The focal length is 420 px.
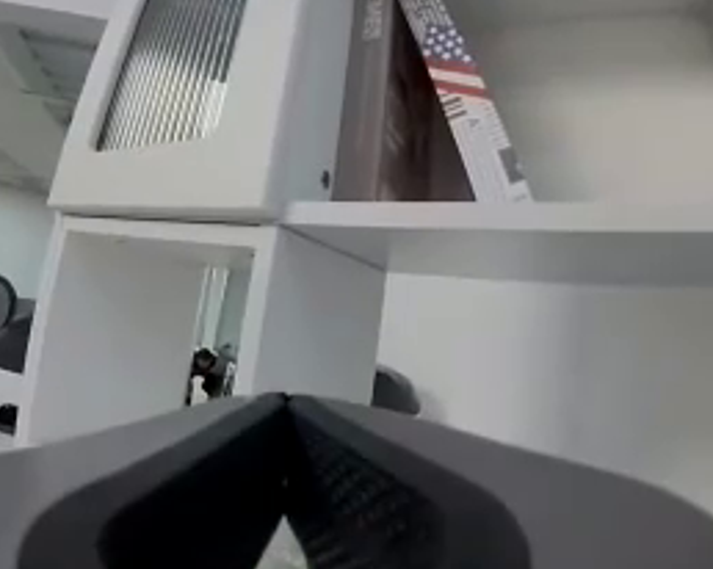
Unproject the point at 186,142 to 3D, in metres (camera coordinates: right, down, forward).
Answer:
(-0.132, -0.109, 0.293)

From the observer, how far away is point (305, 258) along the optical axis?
11.70 inches

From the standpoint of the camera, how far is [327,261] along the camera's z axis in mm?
328

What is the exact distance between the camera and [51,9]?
138.3 cm

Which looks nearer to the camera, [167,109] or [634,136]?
[167,109]

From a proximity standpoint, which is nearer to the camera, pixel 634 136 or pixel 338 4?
pixel 338 4

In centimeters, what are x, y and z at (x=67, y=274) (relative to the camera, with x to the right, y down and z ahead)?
(-30.1, 0.0, 37.9)

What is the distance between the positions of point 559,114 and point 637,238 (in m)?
0.29

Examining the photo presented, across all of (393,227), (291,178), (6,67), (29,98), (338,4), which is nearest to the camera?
(393,227)

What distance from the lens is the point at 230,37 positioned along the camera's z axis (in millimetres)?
302

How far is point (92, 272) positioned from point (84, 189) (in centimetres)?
10.6

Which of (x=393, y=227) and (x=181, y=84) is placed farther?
(x=181, y=84)

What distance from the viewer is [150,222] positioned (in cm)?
31.5

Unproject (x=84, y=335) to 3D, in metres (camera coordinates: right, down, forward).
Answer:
(-0.296, 0.067, 0.408)

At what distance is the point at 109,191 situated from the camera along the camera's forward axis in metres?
0.33

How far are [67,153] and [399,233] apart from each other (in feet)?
1.21

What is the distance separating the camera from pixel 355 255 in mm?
347

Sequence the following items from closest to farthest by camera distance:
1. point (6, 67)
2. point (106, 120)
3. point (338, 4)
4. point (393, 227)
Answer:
point (393, 227) < point (338, 4) < point (106, 120) < point (6, 67)

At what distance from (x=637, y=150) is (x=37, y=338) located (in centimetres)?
66.2

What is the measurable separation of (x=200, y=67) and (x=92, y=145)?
148mm

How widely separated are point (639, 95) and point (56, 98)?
366.4 cm

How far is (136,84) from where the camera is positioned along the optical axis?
349mm

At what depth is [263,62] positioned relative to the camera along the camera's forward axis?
0.27 meters
